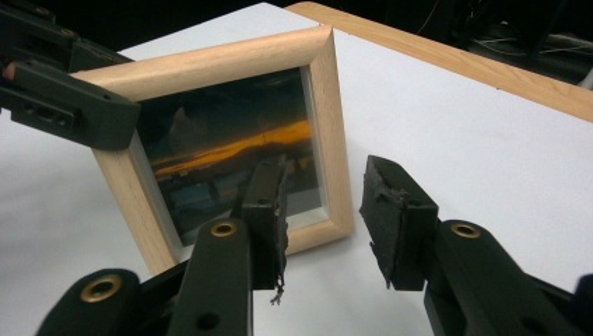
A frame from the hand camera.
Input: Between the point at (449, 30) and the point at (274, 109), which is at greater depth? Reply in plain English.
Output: It would be the point at (449, 30).
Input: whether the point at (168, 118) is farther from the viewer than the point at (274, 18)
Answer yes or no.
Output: no
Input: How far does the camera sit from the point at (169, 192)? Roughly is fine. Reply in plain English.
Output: Depth: 15 cm.
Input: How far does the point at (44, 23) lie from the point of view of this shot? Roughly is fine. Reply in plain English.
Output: About 14 cm from the camera.
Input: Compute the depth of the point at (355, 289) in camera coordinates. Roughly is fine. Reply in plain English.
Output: About 17 cm.
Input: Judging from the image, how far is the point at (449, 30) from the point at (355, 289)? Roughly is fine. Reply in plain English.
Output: Roughly 159 cm in a straight line.
